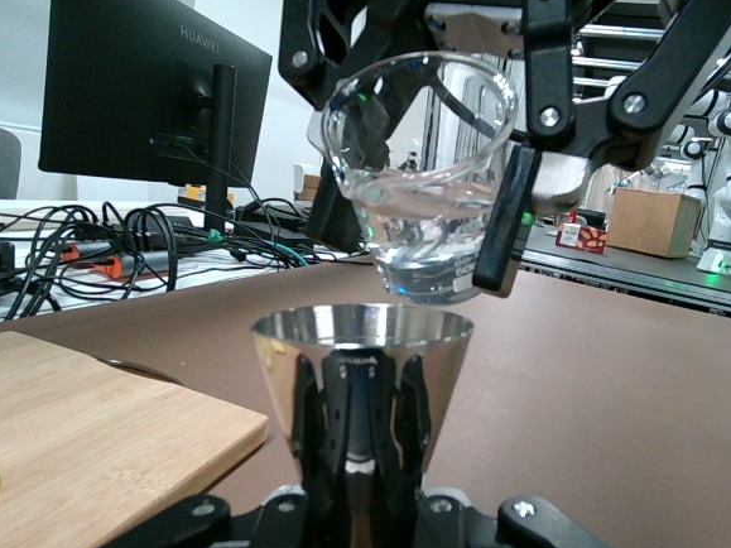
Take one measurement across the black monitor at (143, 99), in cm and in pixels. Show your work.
Real span ≈ 33.2 cm
Opposite edges: (116, 177), (179, 1)
Span in pixels = sqrt((179 - 116)^2 + (177 - 1)^2) = 187 px
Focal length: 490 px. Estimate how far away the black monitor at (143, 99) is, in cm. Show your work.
Distance = focal length * real span / span in pixels = 490 * 33.2 / 187 = 87.0 cm
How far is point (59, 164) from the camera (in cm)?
71.2
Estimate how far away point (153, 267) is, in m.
0.673
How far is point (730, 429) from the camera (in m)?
0.467
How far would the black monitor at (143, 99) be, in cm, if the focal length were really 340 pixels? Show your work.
Distance = focal length * real span / span in pixels = 340 * 33.2 / 187 = 60.4 cm
